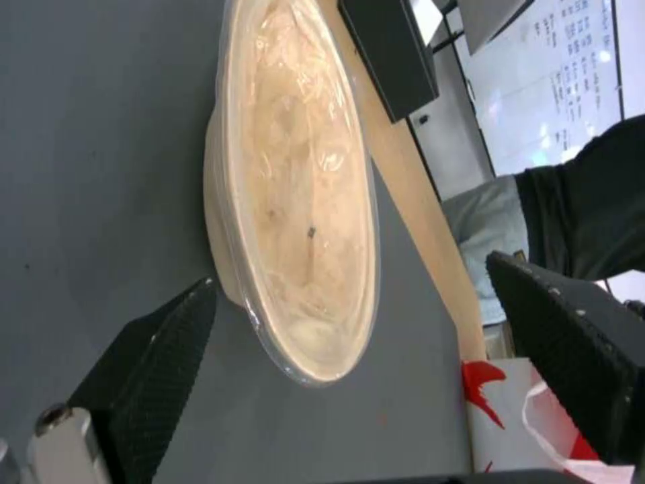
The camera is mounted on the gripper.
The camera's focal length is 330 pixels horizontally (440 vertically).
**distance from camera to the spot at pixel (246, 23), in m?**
0.17 m

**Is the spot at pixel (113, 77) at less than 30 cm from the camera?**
Yes

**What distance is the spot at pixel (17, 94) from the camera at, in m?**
0.13 m

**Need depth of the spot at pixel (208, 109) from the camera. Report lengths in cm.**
21 cm

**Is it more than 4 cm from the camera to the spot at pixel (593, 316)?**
Yes

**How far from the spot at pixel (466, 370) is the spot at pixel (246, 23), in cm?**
66 cm

